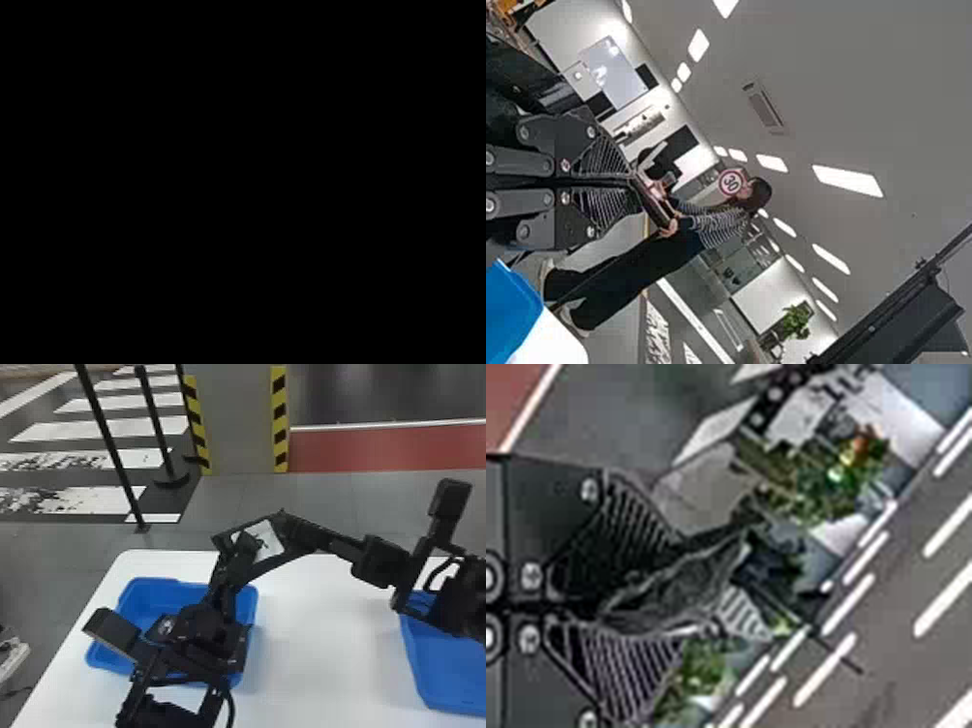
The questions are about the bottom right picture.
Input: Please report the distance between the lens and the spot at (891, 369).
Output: 7.59 m
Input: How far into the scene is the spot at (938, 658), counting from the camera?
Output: 5.42 m
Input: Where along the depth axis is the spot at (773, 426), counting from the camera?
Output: 7.64 m
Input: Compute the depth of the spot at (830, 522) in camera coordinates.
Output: 7.81 m
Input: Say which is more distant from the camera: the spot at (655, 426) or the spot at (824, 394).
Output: the spot at (824, 394)
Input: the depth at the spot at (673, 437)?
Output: 5.47 m
